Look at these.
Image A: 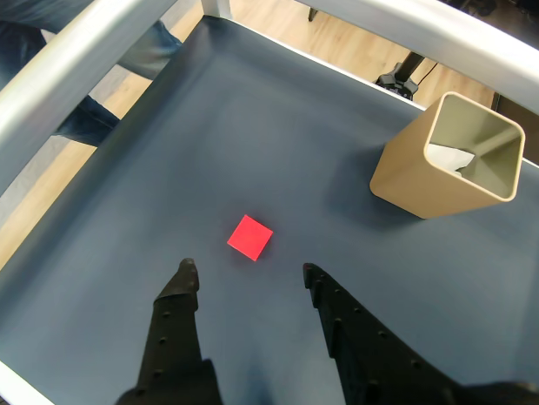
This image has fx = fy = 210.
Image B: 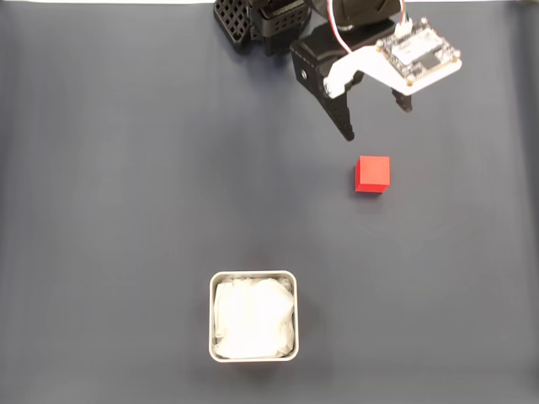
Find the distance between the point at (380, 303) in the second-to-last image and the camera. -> 22.9cm.
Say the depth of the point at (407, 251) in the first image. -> 24.2cm.
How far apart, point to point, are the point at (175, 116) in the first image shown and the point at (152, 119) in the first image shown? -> 2.7cm.
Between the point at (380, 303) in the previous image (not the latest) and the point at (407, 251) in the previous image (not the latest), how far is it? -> 6.4cm.
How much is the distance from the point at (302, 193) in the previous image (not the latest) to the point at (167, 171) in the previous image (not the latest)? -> 15.7cm.
